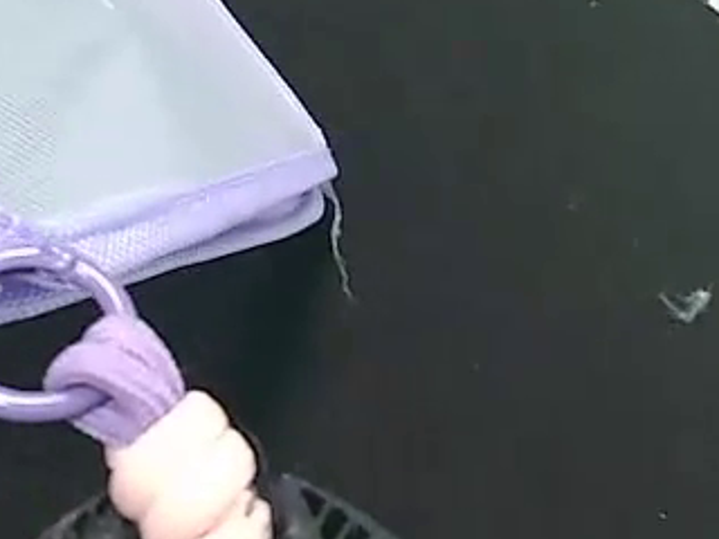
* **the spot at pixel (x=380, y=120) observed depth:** 34cm
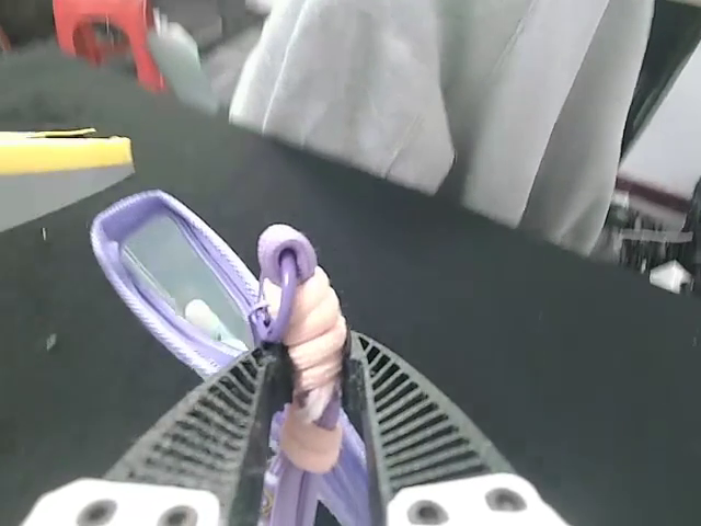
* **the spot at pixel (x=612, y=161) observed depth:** 80cm
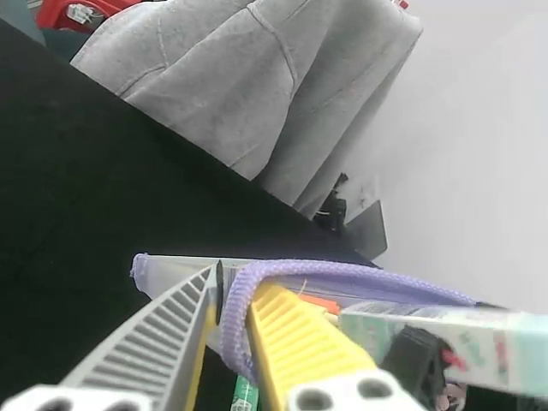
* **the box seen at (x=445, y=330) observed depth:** 12cm
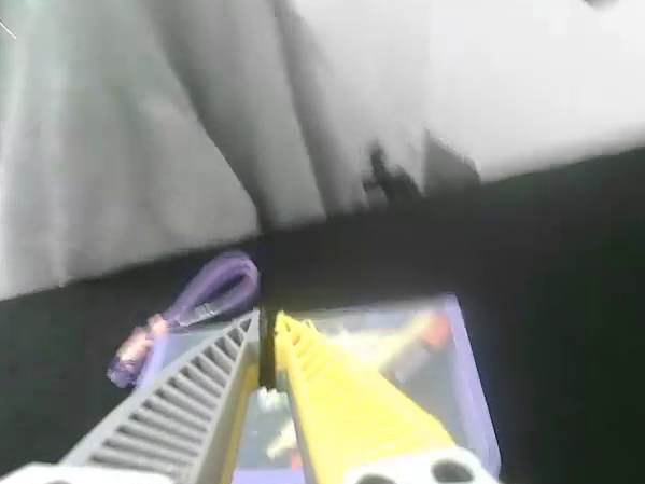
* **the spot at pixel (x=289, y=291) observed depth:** 42cm
